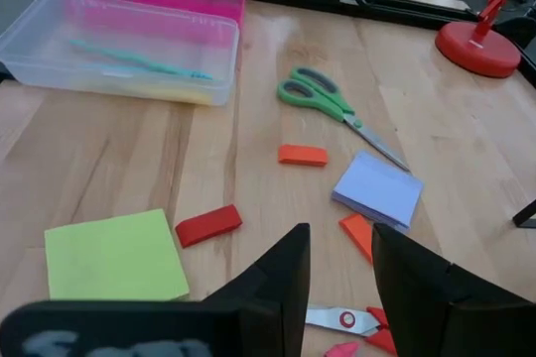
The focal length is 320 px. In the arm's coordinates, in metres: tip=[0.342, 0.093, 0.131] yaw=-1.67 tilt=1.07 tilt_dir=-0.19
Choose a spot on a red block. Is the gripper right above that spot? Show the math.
Red block: pixel (208, 225)
Going straight down, the gripper lands at: (288, 343)
Gap right in the image ≈ -0.068 m
Gap up in the image ≈ 0.082 m
Image right, in the arm's axes = (cos(yaw), sin(yaw)) = (cos(-1.67), sin(-1.67)) = (-0.099, -0.995)
Image up, in the arm's axes = (-sin(yaw), cos(yaw)) = (0.995, -0.099)
Move = gap right × image right + gap up × image up = -0.068 × (-0.099, -0.995) + 0.082 × (0.995, -0.099) = (0.088, 0.060) m
Target = tip + move = (0.342, 0.093) + (0.088, 0.060) = (0.430, 0.153) m
Distance to move = √(0.088² + 0.060²) = 0.107 m
Lined up (within 0.02 m)? 0.107 ≥ 0.02, so no
